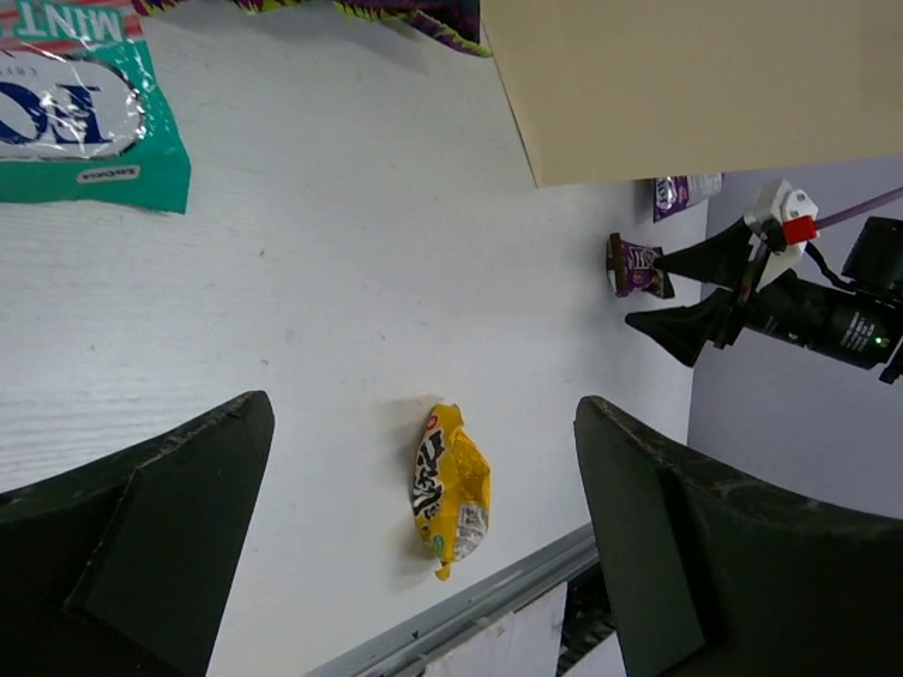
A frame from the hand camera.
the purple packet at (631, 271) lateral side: right
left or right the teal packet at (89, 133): left
